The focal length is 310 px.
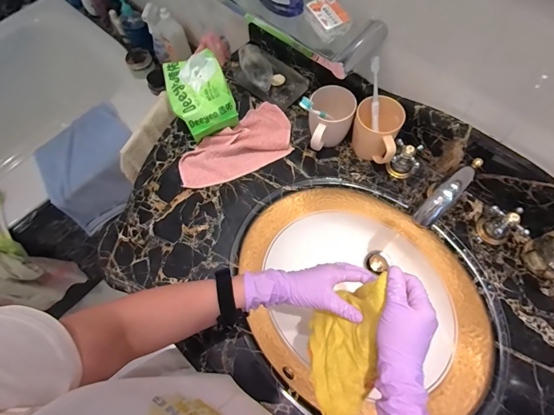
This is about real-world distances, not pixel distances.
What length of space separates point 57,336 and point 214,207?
0.365 metres

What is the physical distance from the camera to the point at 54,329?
278 mm

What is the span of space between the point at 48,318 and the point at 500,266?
653 millimetres

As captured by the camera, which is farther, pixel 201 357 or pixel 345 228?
pixel 345 228

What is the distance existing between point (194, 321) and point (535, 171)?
1.831ft

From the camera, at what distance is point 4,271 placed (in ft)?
3.088

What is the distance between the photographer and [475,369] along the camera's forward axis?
527 millimetres

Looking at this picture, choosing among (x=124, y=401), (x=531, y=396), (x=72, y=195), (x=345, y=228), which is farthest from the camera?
(x=72, y=195)

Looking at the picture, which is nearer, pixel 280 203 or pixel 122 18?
pixel 280 203

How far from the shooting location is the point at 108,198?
3.518 ft

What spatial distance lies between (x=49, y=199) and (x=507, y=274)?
1.171m

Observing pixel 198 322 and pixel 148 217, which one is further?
pixel 148 217

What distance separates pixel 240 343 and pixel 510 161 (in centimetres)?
52.7

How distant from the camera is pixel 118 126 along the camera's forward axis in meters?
1.046

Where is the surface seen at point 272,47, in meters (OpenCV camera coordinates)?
(-0.010, -0.365, 0.712)

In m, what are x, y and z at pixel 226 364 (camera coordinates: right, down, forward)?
(-0.081, 0.254, 0.504)

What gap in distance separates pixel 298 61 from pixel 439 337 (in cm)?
64.3

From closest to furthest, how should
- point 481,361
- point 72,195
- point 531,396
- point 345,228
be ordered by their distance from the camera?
point 531,396 → point 481,361 → point 345,228 → point 72,195

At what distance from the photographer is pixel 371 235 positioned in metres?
0.728

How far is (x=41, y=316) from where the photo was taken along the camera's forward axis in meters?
0.278

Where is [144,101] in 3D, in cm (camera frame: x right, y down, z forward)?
(-46.5, -37.0, 109.1)

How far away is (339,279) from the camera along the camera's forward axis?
448 millimetres

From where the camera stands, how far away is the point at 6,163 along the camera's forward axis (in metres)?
1.505
